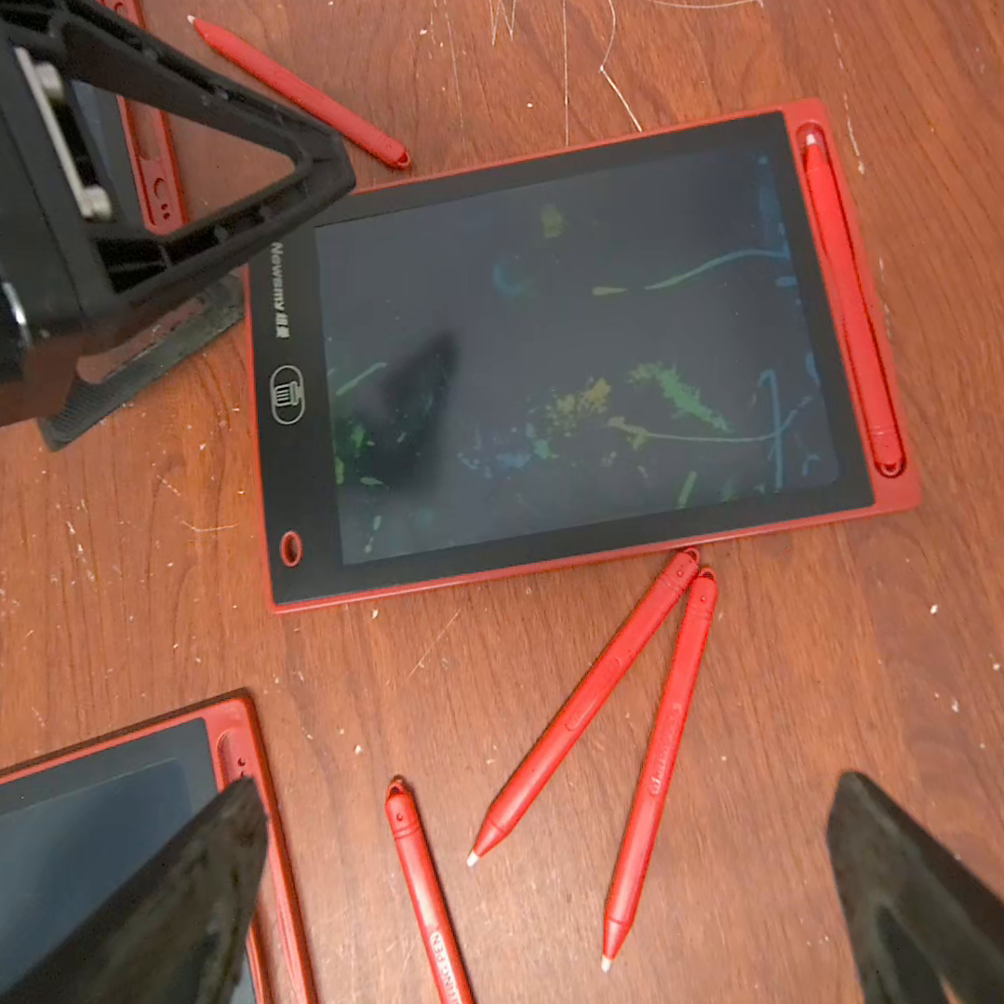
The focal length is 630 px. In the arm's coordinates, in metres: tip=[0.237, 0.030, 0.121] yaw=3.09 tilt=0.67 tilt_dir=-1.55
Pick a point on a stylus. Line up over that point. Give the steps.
Stylus: at (848, 307)
Spot straight below the gripper: (579, 705)
Gap right in the image ≈ 0.095 m
Gap up in the image ≈ 0.126 m
Image right, in the arm's axes = (cos(yaw), sin(yaw)) = (cos(3.09), sin(3.09)) = (-0.999, 0.052)
Image up, in the arm's axes = (-sin(yaw), cos(yaw)) = (-0.052, -0.999)
Move = gap right × image right + gap up × image up = 0.095 × (-0.999, 0.052) + 0.126 × (-0.052, -0.999) = (-0.101, -0.121) m
Goal = tip + move = (0.237, 0.030) + (-0.101, -0.121) = (0.136, -0.091) m
Length of the move = √((-0.101)² + (-0.121)²) = 0.158 m
Lined up before moving (within 0.02 m)? 0.158 ≥ 0.02, so no
